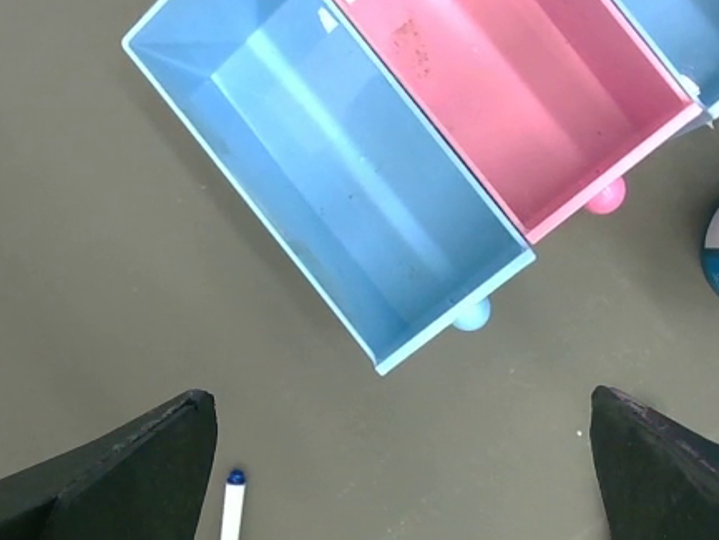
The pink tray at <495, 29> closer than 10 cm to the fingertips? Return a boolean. false
